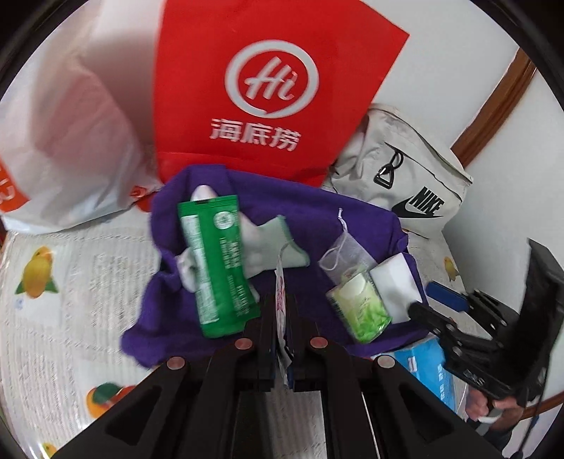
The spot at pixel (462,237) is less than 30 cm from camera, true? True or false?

False

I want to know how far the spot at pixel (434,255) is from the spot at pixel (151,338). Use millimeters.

Around 513 mm, point to point.

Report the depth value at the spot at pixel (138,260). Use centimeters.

Somewhere near 19.4 cm.

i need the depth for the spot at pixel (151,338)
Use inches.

The camera is 5.0 in from the spot at pixel (151,338).

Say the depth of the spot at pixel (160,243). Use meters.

Depth: 0.170 m.

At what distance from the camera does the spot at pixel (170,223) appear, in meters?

It's about 0.180 m away.

